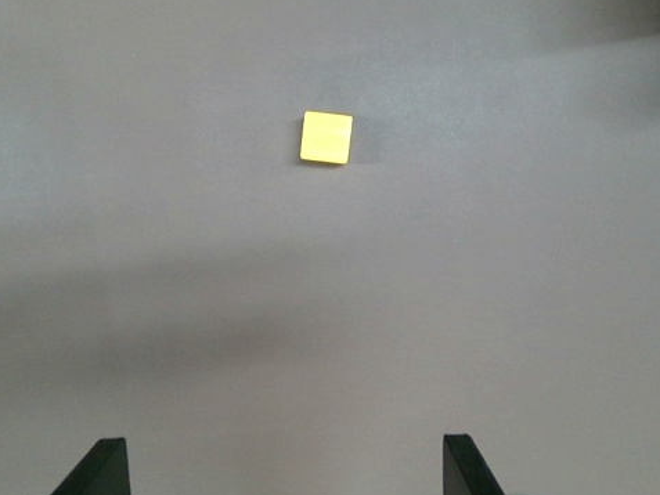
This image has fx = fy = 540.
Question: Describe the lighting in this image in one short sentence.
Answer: The lighting is dim and uneven, with soft shadows across the grey surface.

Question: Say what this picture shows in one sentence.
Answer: A small yellow block sits on a plain grey surface, with two dark gripper fingers visible at the bottom edge.

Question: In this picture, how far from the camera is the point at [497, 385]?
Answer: around 64.6 centimetres

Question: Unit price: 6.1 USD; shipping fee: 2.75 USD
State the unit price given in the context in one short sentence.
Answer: The unit price is 6.1 USD.

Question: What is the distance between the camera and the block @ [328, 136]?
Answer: around 56.3 centimetres

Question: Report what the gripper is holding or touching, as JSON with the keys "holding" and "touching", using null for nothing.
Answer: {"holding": null, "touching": null}

